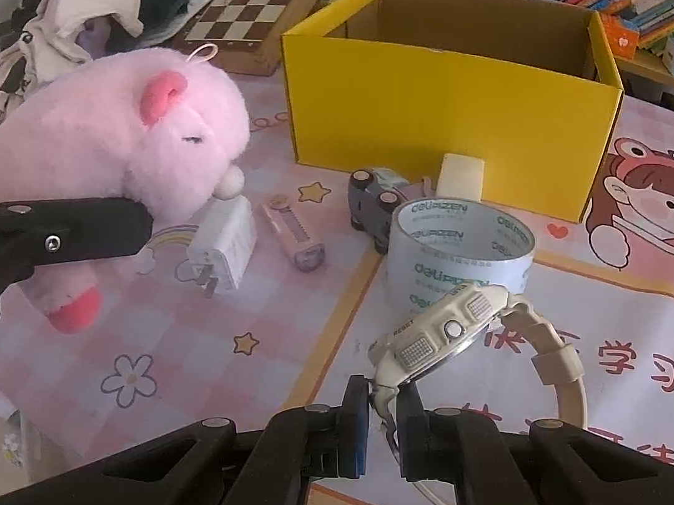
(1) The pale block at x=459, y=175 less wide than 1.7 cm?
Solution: nope
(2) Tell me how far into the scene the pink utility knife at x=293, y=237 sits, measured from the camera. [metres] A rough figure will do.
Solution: About 0.31 m.
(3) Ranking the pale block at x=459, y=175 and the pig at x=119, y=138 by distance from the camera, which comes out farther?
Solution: That's the pale block.
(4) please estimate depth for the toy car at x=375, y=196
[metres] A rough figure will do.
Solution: It's 0.30 m away.
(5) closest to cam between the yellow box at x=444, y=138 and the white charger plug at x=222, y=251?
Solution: It's the white charger plug.
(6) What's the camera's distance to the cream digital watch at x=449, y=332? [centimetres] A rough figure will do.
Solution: I'd estimate 12 cm.
